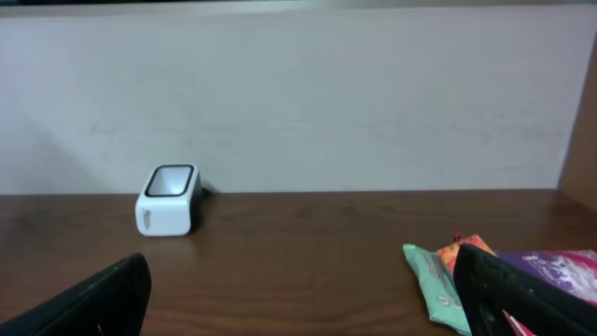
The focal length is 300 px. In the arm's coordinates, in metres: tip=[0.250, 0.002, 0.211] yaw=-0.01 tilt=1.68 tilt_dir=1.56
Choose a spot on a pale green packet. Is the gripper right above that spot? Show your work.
Pale green packet: at (444, 306)
Spot straight below the gripper: below the picture
Error right in the picture ~ 0.153 m
Error up in the picture ~ 0.182 m
Picture right, in the arm's axes = (cos(yaw), sin(yaw)) = (cos(-0.01), sin(-0.01)) = (1.000, -0.010)
Picture up, in the arm's axes = (-sin(yaw), cos(yaw)) = (0.010, 1.000)
Move = error right * picture right + error up * picture up = 0.153 * (1.000, -0.010) + 0.182 * (0.010, 1.000) = (0.155, 0.180) m
New position = tip + move = (0.250, 0.002) + (0.155, 0.180) = (0.405, 0.182) m
Length of the move = sqrt(0.155**2 + 0.180**2) = 0.238 m
Lined up (within 0.02 m)? 0.238 >= 0.02, so no
